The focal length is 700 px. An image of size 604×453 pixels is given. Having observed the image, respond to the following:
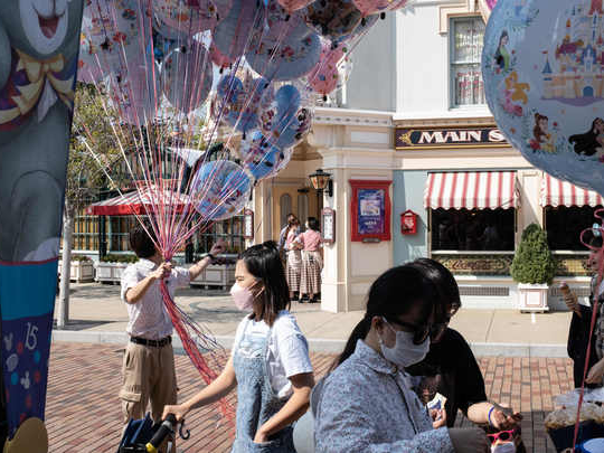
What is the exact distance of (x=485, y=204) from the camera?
14.0m

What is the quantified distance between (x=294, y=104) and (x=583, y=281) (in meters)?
9.54

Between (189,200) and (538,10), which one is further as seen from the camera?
(189,200)

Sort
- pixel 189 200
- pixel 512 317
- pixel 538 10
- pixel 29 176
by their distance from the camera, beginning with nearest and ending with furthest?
1. pixel 29 176
2. pixel 538 10
3. pixel 189 200
4. pixel 512 317

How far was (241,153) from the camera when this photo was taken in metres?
7.05

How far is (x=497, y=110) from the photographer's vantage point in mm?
3682

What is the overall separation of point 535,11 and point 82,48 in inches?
152

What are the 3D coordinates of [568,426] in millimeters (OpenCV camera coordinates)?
(1334, 1002, 3446)

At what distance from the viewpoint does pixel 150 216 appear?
536 cm

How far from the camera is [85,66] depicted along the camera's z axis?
20.2 ft

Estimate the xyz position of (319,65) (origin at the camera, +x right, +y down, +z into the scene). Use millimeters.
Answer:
(177, -1631, 7085)

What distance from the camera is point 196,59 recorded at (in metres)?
6.29

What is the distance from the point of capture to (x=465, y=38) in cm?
1470

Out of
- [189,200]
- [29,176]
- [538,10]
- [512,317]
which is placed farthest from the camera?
[512,317]

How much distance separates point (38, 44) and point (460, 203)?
12.8 m

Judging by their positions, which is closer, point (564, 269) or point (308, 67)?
point (308, 67)

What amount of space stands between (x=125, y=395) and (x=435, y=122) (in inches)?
432

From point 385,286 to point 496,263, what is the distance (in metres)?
13.0

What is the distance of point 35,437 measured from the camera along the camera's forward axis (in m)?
2.17

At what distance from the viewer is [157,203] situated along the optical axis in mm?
5411

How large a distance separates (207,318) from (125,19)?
28.5 feet

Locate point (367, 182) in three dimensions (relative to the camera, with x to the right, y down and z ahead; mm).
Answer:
(1402, -934, 14936)

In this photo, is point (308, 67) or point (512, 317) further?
point (512, 317)
